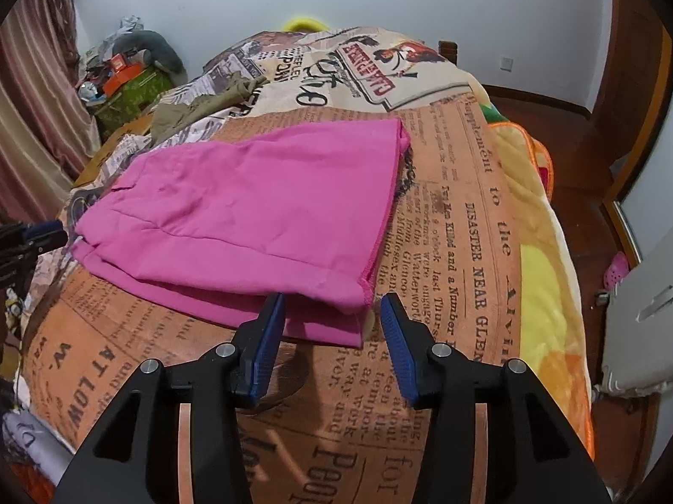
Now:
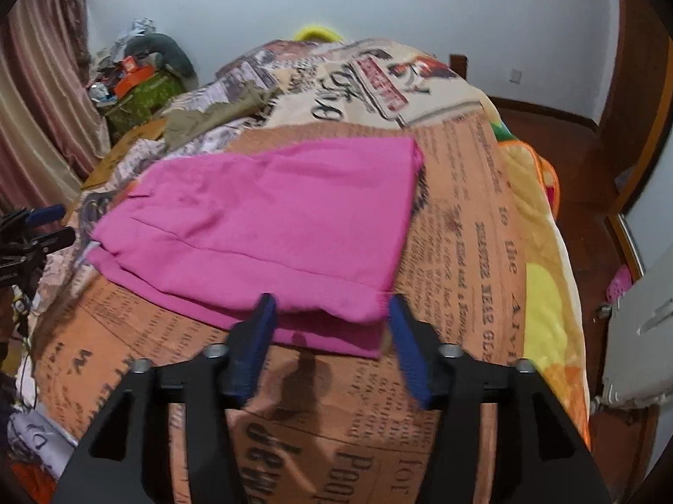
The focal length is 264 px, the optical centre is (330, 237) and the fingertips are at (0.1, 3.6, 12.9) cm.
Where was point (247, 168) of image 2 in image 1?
[228, 155]
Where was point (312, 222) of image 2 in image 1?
[291, 205]
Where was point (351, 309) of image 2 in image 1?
[331, 293]
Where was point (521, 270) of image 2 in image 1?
[515, 251]
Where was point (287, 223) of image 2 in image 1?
[266, 207]
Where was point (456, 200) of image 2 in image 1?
[444, 181]
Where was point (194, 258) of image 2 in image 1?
[170, 245]
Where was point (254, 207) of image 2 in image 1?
[233, 193]
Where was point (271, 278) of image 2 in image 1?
[247, 263]
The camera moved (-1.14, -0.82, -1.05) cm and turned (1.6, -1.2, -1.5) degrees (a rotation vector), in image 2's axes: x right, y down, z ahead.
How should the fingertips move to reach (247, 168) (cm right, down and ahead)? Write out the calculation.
Same point in image 1: (228, 155)
Lens distortion: too large to triangulate
Depth by eye ~ 28.3 cm
Right of the camera ~ -9.5 cm
Down from the camera ~ -7.8 cm
Offset = (right, down, depth) - fingertips = (-9.5, -7.8, 28.3) - (0.1, 3.6, 12.9) = (-9.6, -11.4, 15.4) cm
Between the fingers? no
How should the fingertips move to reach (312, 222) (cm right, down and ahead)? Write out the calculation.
Same point in image 1: (291, 205)
Lens distortion: small
With the camera's turn undone = (291, 205) rotated by (-1.6, 1.2, 1.5) degrees = (297, 212)
Parallax in x = 297 - 312 = -15 px
Pixels from centre = 297 - 330 = -33 px
Depth = (focal length * move right - pixels from centre * move ahead) / parallax = (264 * (-1.14) - (-33) * (-1.05)) / (-15) = (-300.96 - 34.65) / (-15) = -335.61 / (-15) = 22.4 cm
Right of the camera = (x - centre x) * depth / focal length = (312 - 330) * 22.4 / 264 = -1.5 cm
Down from the camera = (y - centre y) * depth / focal length = (222 - 237) * 22.4 / 264 = -1.3 cm
Offset = (right, down, depth) - fingertips = (-1.5, -1.3, 22.4) - (0.1, 3.6, 12.9) = (-1.6, -4.9, 9.5) cm
Between the fingers? no
